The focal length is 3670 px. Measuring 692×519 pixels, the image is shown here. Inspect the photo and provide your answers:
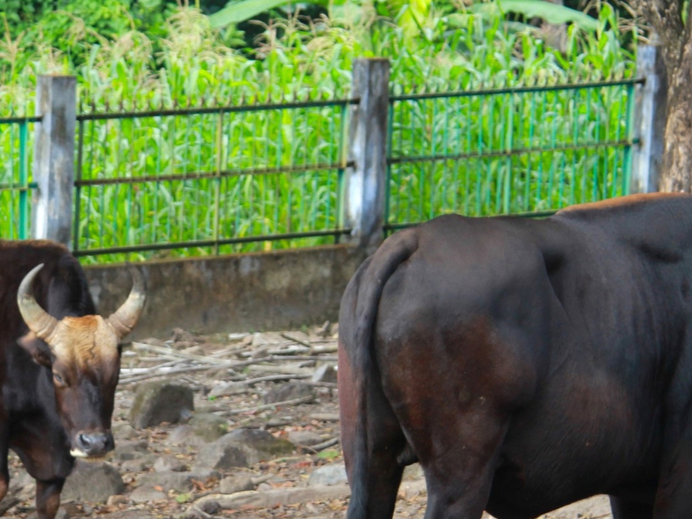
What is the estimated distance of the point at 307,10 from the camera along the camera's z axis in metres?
41.8

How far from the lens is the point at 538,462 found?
10.5m

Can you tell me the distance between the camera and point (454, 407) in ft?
33.3

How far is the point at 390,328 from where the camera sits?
33.2 feet

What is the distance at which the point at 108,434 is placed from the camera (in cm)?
1438

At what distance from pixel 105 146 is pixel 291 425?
5.48 meters

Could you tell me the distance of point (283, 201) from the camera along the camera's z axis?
26.6 meters

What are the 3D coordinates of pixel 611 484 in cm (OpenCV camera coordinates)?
(80, 68, 1104)

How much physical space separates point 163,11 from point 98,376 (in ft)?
87.7

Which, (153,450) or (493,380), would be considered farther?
(153,450)

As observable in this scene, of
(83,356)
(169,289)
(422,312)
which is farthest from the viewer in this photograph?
(169,289)

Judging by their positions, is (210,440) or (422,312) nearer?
(422,312)

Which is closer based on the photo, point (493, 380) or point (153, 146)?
point (493, 380)

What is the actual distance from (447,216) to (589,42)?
22.1 metres

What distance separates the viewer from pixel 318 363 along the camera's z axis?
22.8 meters

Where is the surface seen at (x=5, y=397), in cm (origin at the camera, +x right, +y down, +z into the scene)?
(-138, 56, 1489)

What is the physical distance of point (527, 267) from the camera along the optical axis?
1035cm

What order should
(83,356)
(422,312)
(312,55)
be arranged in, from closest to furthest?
(422,312)
(83,356)
(312,55)

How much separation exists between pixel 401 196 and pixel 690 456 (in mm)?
16235

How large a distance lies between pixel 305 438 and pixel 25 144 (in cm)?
529

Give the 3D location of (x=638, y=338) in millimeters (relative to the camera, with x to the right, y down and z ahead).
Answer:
(862, 232, 10812)

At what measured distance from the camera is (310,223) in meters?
26.9

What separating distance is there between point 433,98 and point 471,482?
16781mm
